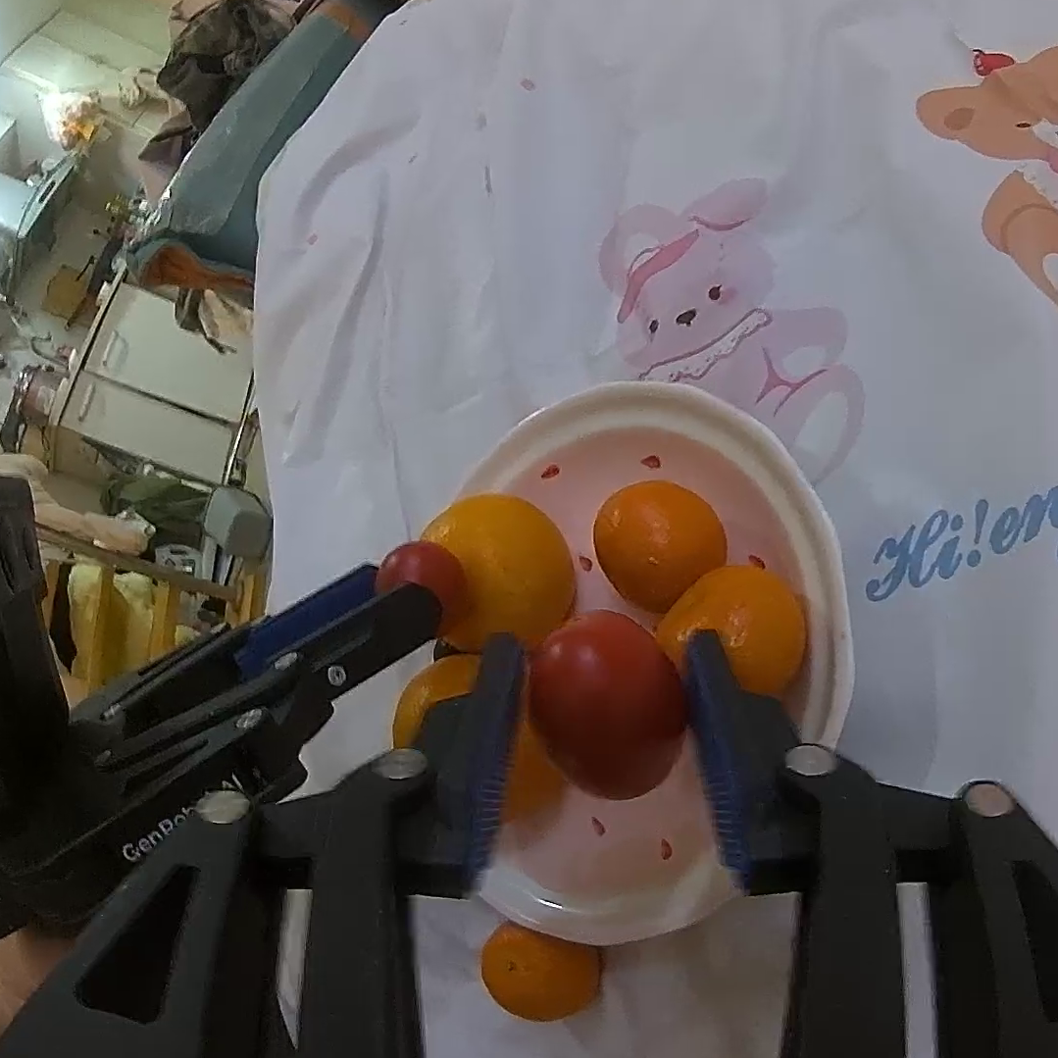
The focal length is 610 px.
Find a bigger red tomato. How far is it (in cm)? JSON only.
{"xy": [605, 691], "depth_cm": 10.3}
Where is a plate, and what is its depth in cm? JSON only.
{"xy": [605, 873], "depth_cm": 17.8}
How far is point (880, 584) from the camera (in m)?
0.16
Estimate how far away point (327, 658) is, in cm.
14.3
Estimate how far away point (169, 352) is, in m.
2.03
